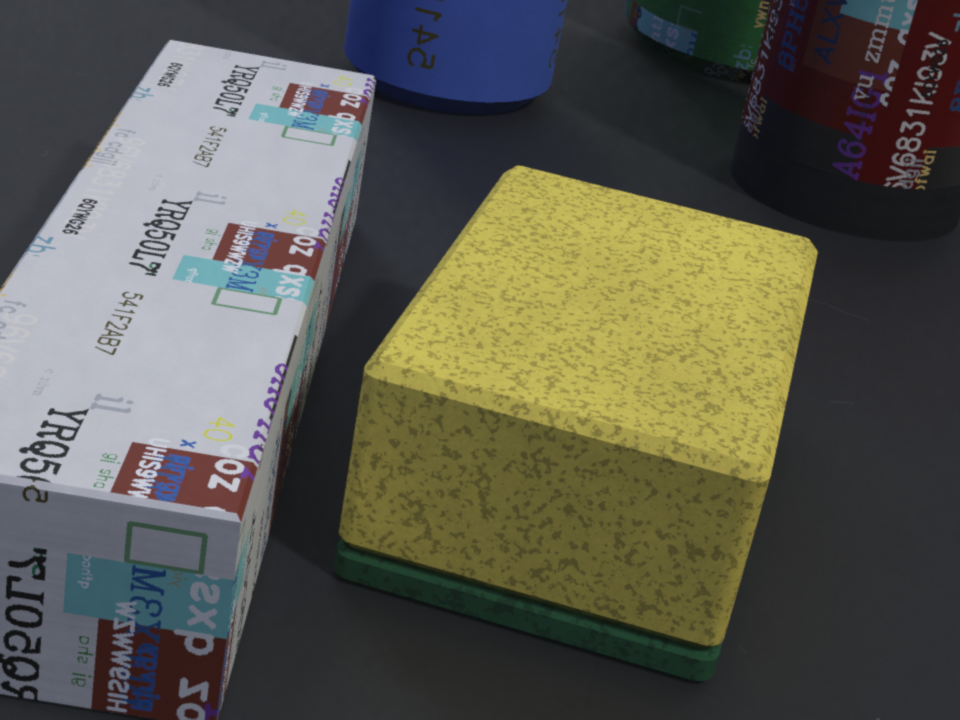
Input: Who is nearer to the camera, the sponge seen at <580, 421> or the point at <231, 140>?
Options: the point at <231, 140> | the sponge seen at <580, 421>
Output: the sponge seen at <580, 421>
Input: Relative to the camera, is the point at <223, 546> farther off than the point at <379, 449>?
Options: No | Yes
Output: No
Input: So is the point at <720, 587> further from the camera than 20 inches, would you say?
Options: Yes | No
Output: No
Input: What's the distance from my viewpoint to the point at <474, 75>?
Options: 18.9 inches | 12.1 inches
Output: 18.9 inches
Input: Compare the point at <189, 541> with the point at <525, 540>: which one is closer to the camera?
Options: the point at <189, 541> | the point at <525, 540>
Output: the point at <189, 541>
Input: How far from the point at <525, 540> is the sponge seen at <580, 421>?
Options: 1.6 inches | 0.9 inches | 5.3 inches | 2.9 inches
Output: 0.9 inches
